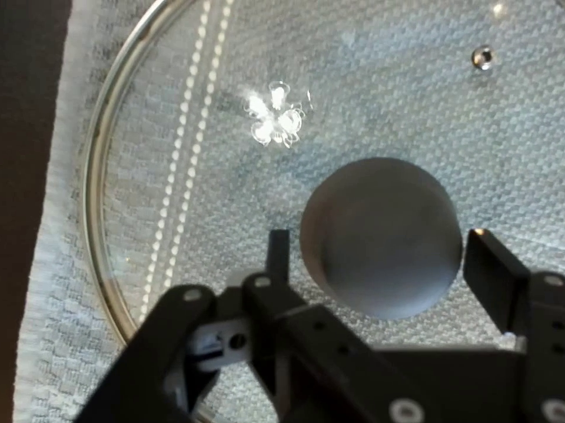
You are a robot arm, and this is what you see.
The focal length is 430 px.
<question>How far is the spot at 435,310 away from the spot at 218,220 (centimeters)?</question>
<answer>roughly 11.8 cm</answer>
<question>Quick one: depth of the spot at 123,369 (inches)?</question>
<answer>roughly 3.5 in</answer>
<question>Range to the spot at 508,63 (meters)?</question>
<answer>roughly 0.192 m</answer>
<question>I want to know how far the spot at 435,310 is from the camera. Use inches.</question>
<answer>roughly 8.4 in</answer>
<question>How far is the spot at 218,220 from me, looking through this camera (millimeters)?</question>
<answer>roughly 213 mm</answer>
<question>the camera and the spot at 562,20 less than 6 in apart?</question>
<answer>no</answer>
